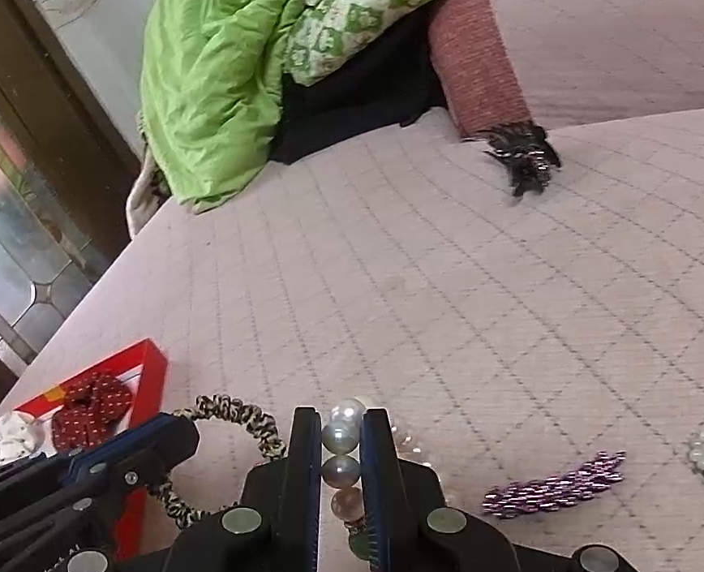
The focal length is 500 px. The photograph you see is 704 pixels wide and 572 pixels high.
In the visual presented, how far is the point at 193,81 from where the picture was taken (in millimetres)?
618

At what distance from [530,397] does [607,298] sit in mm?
80

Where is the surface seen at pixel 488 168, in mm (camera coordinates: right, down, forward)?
(131, -113, 457)

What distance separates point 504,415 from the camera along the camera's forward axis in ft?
0.798

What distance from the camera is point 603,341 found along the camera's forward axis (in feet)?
0.809

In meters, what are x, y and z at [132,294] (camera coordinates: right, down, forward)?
(-0.283, 0.010, 0.600)

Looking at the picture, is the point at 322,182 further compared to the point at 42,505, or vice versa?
the point at 322,182

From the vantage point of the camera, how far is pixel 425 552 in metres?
0.074

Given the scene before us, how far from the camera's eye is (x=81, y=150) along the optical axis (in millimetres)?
1040

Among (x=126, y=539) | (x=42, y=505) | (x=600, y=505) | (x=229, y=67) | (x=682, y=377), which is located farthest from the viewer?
(x=229, y=67)

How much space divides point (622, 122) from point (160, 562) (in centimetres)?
50.5

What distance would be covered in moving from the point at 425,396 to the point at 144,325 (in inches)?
14.12

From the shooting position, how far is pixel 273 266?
18.85 inches

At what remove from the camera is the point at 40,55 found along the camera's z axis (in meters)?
0.938

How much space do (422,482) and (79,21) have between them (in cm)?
134.3

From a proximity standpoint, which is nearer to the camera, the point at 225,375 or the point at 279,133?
the point at 225,375

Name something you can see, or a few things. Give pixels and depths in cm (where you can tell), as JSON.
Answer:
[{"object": "purple hair clip", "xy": [557, 484], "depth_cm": 19.9}, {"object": "pearl bracelet", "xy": [342, 452]}]

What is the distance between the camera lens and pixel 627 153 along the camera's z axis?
368 millimetres
